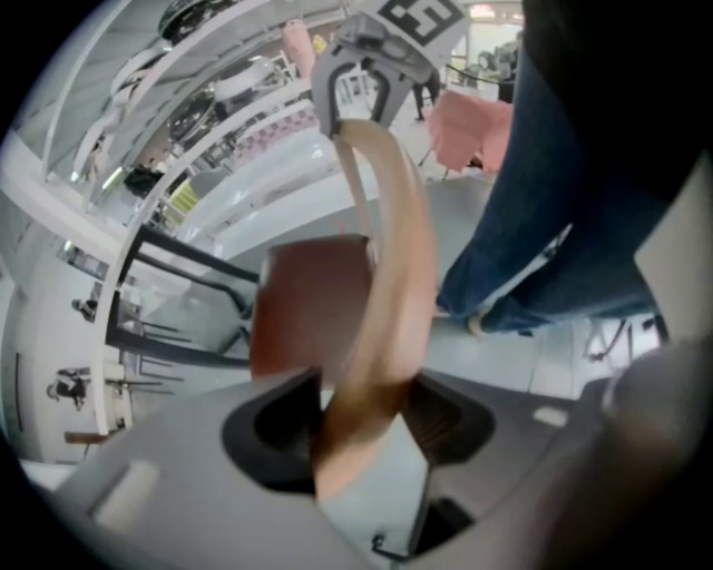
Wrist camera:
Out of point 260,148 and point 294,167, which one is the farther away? point 260,148
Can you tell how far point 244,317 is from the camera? 2.9 feet
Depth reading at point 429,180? 4.2 feet
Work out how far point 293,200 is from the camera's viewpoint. 4.7 feet
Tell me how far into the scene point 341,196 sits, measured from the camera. 4.4 feet
